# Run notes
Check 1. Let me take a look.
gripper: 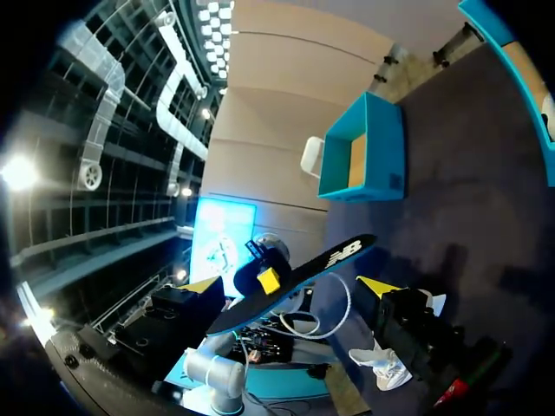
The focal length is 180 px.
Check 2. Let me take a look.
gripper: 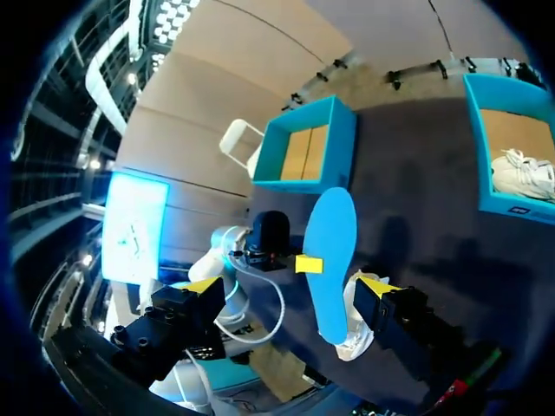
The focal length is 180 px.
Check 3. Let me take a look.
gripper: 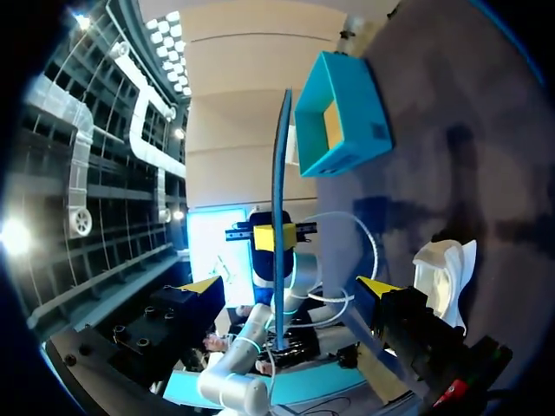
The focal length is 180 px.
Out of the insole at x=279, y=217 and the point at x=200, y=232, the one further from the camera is the point at x=200, y=232.
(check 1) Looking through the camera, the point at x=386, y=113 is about 42 cm away.
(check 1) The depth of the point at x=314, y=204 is 219 cm.
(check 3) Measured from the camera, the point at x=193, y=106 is 174 cm away.
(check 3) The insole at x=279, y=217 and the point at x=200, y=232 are 181 cm apart.
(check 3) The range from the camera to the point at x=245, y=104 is 189 cm.
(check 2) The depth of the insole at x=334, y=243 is 25 cm.
